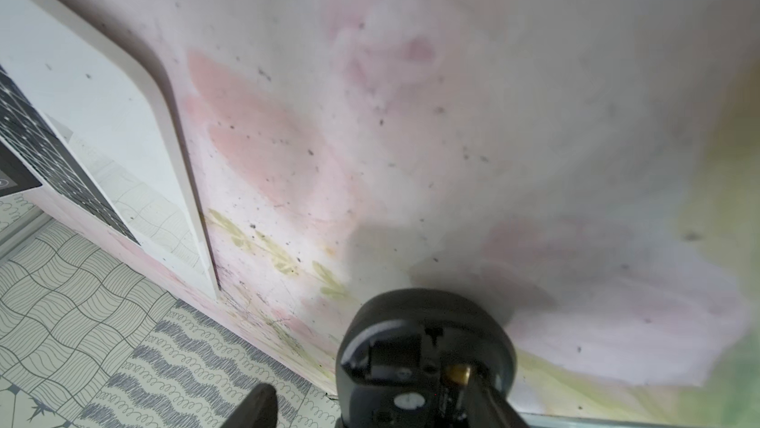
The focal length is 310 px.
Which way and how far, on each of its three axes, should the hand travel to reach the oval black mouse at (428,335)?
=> 1.7 centimetres right, then 1.7 centimetres up, then 0.7 centimetres forward.
